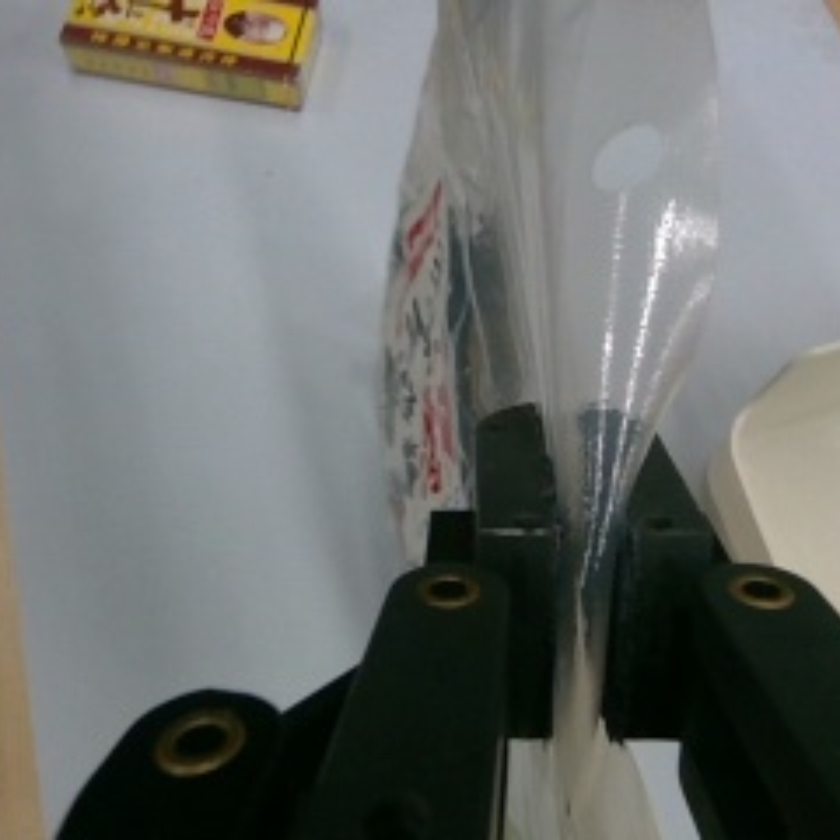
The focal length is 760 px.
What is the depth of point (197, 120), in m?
0.40
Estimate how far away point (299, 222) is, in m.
0.38
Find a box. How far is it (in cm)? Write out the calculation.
Location: (229, 47)
Opposite edges: (68, 54), (313, 54)
Size in pixels = 313 - 68 = 245 px
Actual size: about 12.5 cm
Distance from the camera = focal length * actual size / size in pixels = 760 * 12.5 / 245 = 38.8 cm
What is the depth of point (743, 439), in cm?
34.8
